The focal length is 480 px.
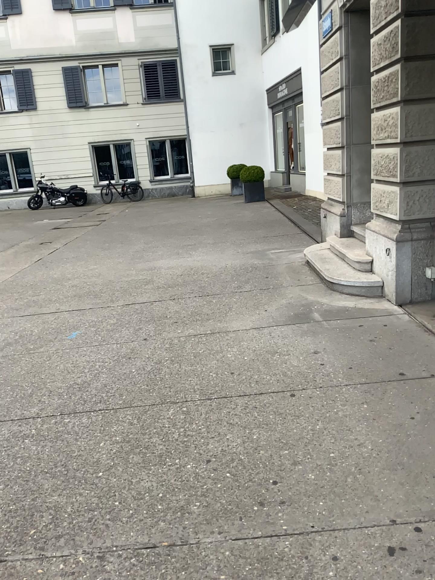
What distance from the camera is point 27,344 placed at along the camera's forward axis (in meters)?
4.26

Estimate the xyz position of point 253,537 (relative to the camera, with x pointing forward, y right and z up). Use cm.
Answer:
(188, 15, -99)

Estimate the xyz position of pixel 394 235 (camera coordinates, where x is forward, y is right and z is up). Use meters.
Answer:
(4.12, 1.52, 0.41)

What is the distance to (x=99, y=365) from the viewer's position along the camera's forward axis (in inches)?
145

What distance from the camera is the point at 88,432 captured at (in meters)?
2.73

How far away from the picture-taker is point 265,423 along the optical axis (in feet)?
8.68

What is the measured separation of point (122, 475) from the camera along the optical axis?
2322mm

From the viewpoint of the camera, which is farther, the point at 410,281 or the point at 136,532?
the point at 410,281

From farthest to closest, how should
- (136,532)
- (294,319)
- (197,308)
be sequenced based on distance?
(197,308)
(294,319)
(136,532)

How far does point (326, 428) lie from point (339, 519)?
0.65 meters

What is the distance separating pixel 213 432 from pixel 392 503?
0.98 meters

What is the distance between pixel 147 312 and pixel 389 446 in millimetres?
2930

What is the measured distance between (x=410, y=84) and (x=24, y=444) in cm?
378

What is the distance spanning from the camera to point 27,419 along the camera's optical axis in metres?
2.95

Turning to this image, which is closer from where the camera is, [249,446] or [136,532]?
[136,532]

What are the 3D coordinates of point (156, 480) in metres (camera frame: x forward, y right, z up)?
(2.27, -0.28, -0.93)

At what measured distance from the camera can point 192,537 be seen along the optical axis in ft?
6.26

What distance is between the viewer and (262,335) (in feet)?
12.8

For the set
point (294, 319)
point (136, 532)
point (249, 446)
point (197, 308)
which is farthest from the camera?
point (197, 308)

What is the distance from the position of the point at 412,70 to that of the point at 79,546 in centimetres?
393

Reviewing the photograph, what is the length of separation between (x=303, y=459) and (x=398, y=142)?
2.79 m

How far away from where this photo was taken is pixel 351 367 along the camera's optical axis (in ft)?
10.5
